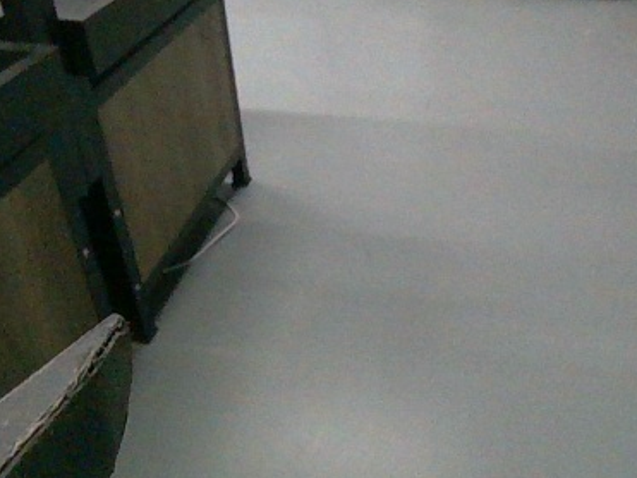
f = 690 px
How far away from the viewer does pixel (105, 453) sit? I need it in millimeters. A rough figure will do.
Around 93 millimetres.
If you measured straight from pixel (105, 453) to pixel (78, 408) with a ruler, what would you get? I need it in millimeters. A rough figure will do.
Approximately 12 millimetres.
Tell me the distance between pixel (93, 473) and pixel (72, 377). I need it in millimeters. A rough figure will do.
It's about 14 millimetres.
is pixel (93, 473) closer than 200 millimetres to the camera
Answer yes or no.
yes
What's the camera depth reading for pixel (78, 408)? I need it in millimeters. A rough figure will do.
Around 85 millimetres.
